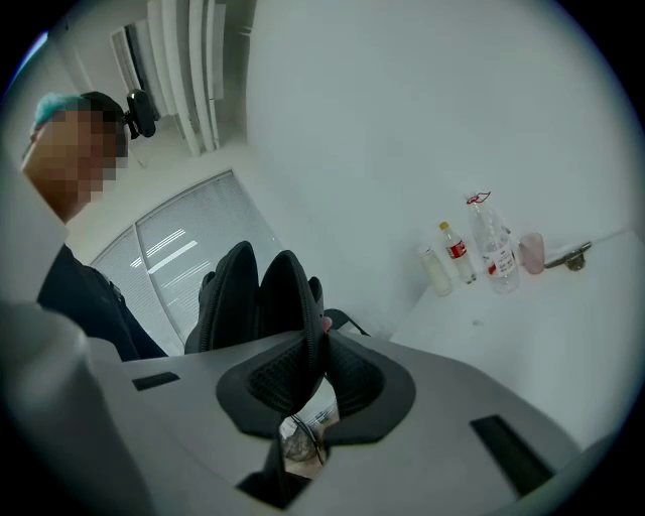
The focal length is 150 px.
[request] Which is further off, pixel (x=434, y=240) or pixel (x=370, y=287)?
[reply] Pixel (x=370, y=287).
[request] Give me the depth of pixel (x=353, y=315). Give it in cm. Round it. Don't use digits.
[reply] One hundred twenty-two centimetres.
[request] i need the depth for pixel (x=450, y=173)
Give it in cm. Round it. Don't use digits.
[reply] Thirty-four centimetres.
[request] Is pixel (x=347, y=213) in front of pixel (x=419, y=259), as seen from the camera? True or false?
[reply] False.
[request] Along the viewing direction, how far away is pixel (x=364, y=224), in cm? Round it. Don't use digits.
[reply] Seventy-four centimetres.
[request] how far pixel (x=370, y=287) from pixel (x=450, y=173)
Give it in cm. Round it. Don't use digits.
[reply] Seventy-five centimetres.
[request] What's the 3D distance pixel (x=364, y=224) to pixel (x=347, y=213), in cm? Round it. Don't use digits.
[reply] Twelve centimetres.
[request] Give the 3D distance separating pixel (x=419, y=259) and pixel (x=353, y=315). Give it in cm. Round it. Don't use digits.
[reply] Eighty-seven centimetres.
